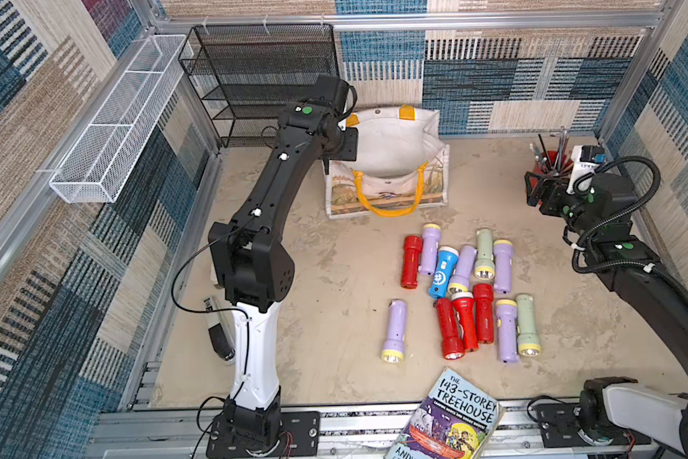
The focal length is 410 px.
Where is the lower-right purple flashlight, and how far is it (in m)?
(507, 316), 0.862 m
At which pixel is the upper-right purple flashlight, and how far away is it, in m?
(503, 249), 0.953 m
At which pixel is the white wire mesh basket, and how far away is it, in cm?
(145, 86), 87.0 cm
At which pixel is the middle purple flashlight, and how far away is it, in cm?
(460, 281), 90.2 cm
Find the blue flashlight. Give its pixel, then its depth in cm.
(446, 266), 92.6 cm
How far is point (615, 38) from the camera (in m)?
1.027
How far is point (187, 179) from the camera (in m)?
1.128
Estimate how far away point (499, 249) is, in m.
0.961
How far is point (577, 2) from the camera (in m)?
0.950
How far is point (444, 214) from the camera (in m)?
1.061
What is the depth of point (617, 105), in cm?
117.0
